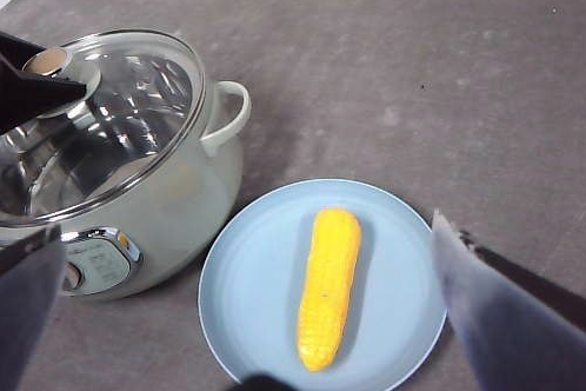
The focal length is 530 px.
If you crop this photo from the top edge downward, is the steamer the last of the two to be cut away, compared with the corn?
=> No.
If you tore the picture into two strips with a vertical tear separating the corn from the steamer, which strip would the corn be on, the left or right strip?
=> Right.
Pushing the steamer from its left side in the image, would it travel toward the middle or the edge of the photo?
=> The middle.
